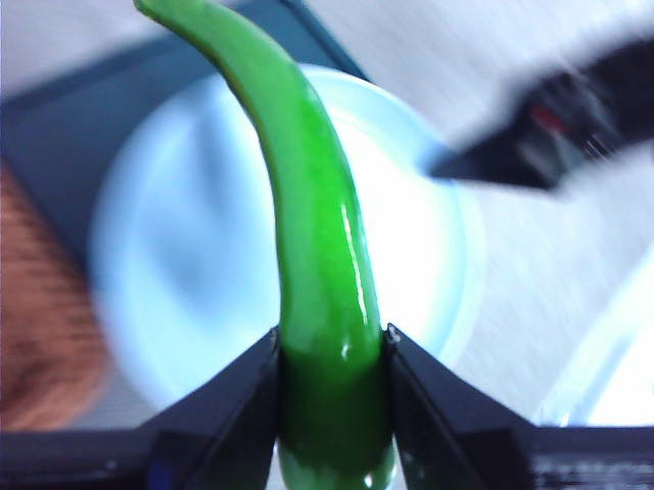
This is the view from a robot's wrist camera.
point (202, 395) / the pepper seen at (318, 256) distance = 0.041m
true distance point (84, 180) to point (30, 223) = 0.075m
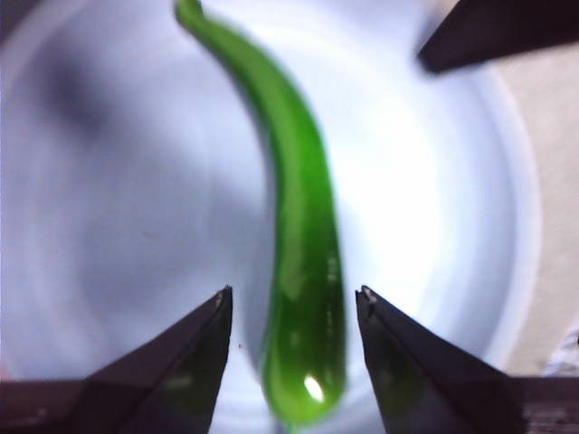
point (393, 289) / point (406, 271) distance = 0.012m
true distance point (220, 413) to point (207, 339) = 0.133m
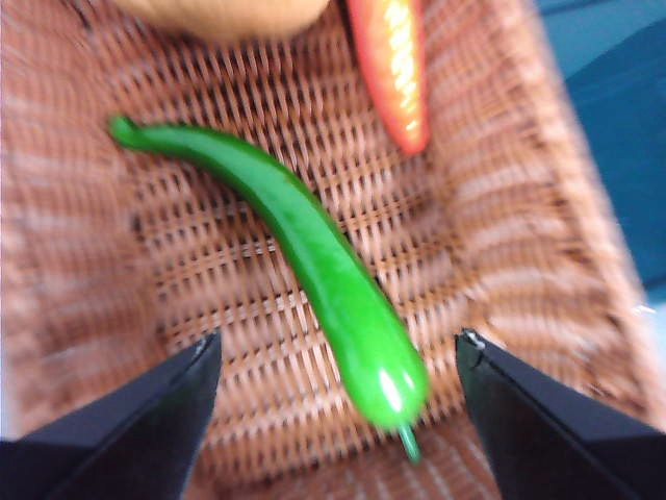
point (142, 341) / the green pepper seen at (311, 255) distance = 0.073m
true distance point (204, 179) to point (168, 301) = 0.055m
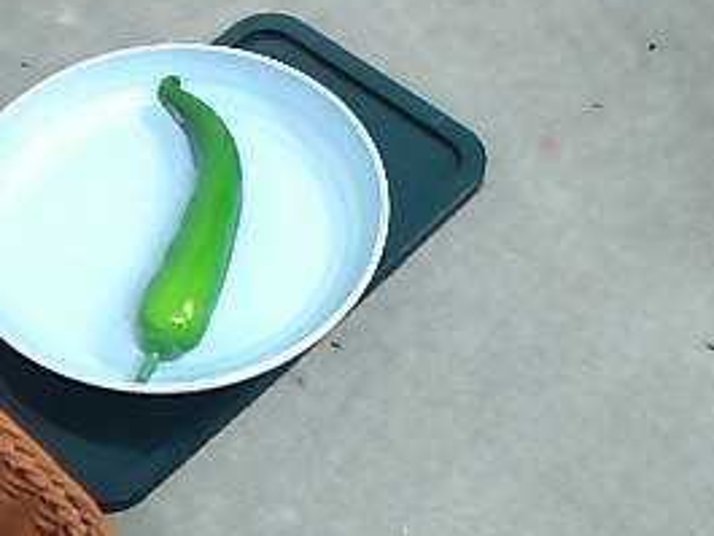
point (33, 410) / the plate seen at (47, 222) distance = 0.103m
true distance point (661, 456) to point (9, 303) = 0.293m
